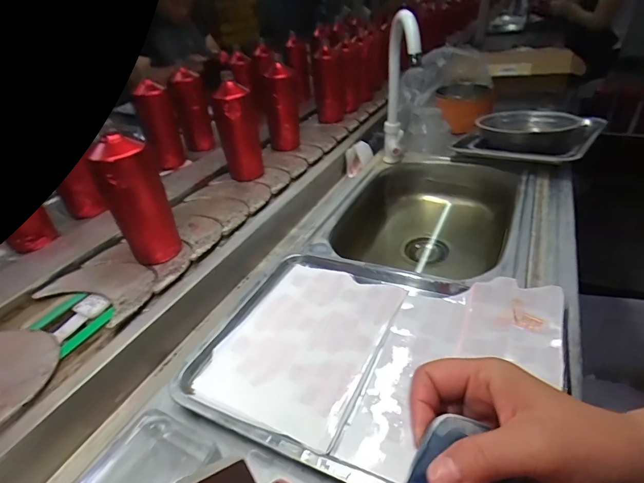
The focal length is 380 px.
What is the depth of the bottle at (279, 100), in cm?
90.7
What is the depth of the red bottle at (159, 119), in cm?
87.8
